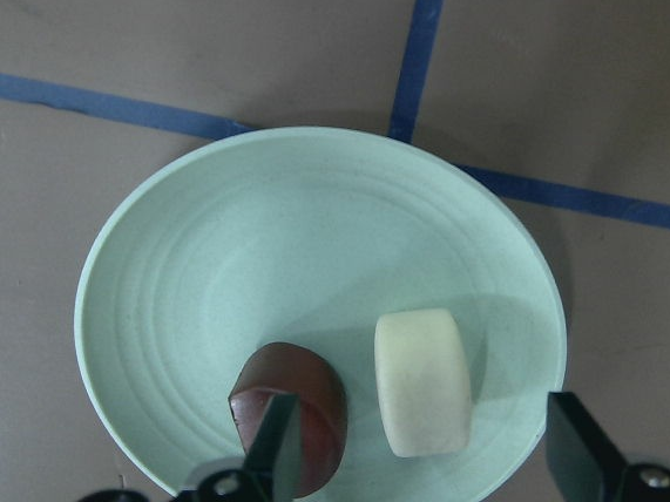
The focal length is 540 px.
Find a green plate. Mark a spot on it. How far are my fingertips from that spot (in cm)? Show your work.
Where the fingertips would meet: pixel (420, 417), depth ≈ 16.0 cm
Green plate: pixel (296, 232), depth ≈ 22.5 cm
Forward = object depth - fingertip depth = 22.5 - 16.0 = 6.5 cm
Right of the fingertips ≈ -4.7 cm
Down from the fingertips ≈ -5.3 cm
Distance = sqrt(forward^2 + right^2 + down^2) = sqrt(6.5^2 + (-4.7)^2 + (-5.3)^2) = 9.6 cm
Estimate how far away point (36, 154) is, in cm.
21.8
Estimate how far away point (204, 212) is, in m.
0.220
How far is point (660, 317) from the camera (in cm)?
23.9
